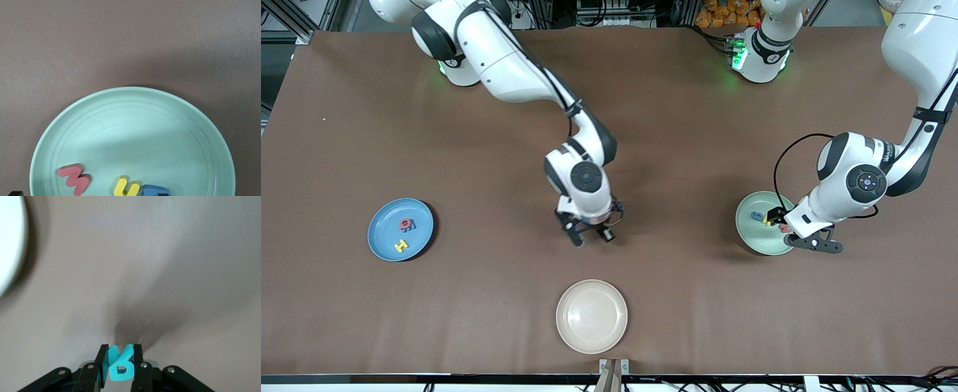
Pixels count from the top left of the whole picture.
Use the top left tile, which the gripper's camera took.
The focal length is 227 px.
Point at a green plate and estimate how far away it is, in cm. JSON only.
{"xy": [179, 134], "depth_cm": 22.7}
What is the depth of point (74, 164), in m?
0.24
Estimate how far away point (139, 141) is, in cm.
23.4
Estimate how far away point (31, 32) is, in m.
0.23
